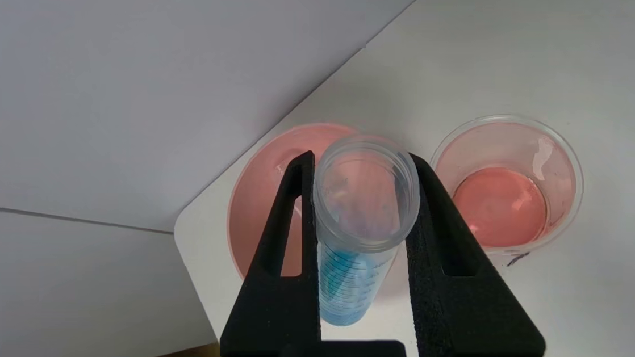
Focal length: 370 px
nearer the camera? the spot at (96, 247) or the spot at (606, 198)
the spot at (606, 198)

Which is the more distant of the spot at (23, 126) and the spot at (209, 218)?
the spot at (209, 218)

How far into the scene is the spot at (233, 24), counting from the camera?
around 28.5 cm

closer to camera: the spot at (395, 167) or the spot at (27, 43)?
the spot at (395, 167)

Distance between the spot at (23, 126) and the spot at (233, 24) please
around 16.4 cm

